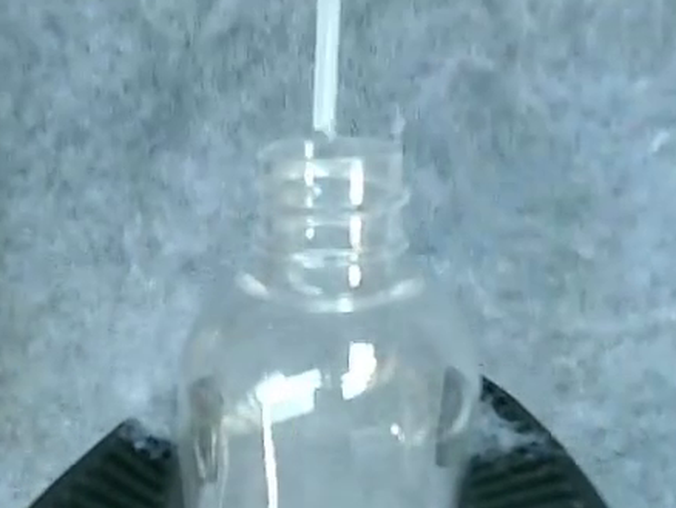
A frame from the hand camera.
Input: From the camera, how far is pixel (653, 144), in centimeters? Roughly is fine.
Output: 17 cm
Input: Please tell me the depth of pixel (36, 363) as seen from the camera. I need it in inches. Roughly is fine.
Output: 8 in
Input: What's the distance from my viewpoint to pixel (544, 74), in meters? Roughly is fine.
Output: 0.17 m
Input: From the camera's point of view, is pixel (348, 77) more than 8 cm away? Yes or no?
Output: yes
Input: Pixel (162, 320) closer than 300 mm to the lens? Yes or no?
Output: yes
